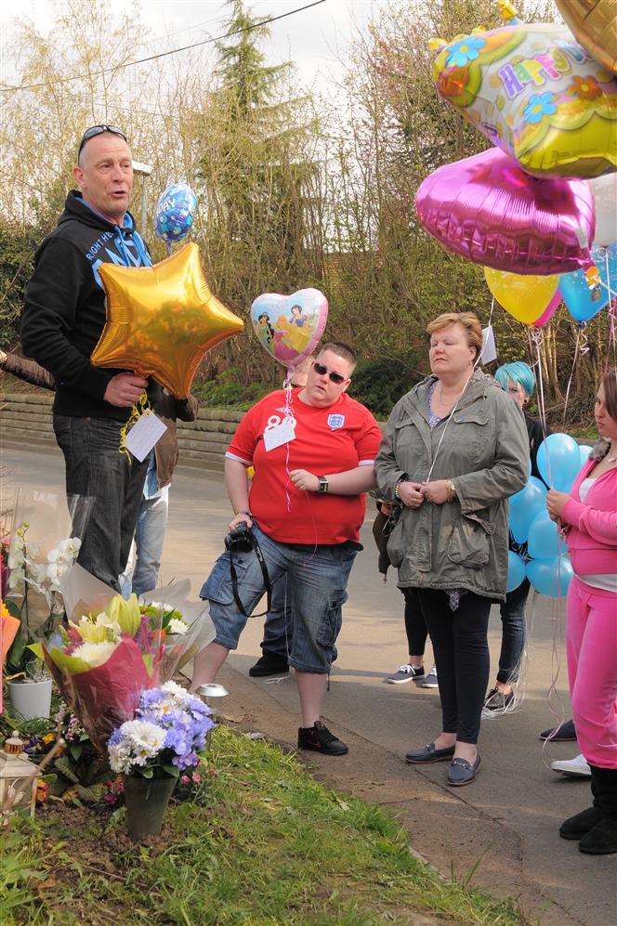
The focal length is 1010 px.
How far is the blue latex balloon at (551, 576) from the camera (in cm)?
484.4
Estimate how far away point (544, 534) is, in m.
4.824
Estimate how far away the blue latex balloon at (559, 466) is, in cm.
489.1
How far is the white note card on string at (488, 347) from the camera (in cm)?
459.4
